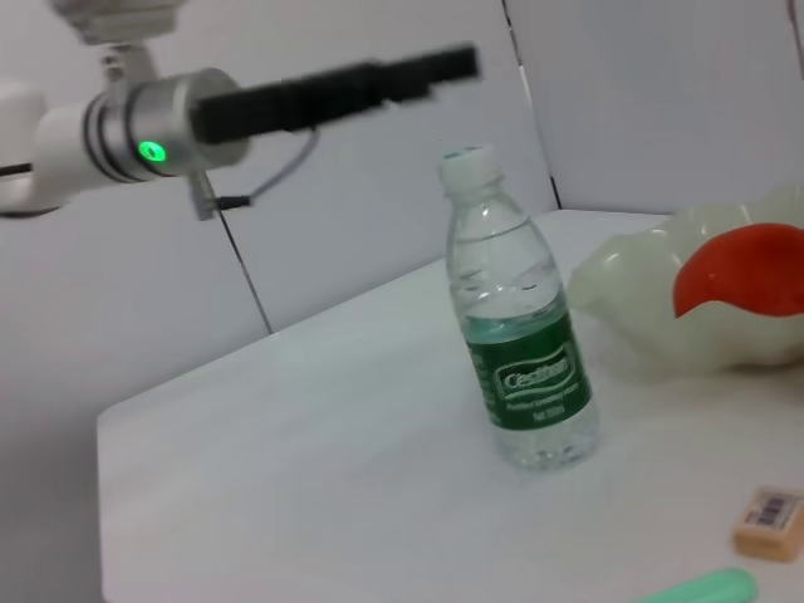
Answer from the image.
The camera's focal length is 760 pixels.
### How wide is the bottle, for grasping purposes? (Unit: mm)
approx. 59 millimeters

### Longest visible extent of the bottle? (Unit: mm)
approx. 176 millimeters

### Need depth of the bottle from the camera. (Unit: mm)
approx. 391 millimeters

### What distance separates the fruit plate seen at (633, 295) from the eraser seen at (769, 520)? (Unit: mm)
approx. 256 millimeters

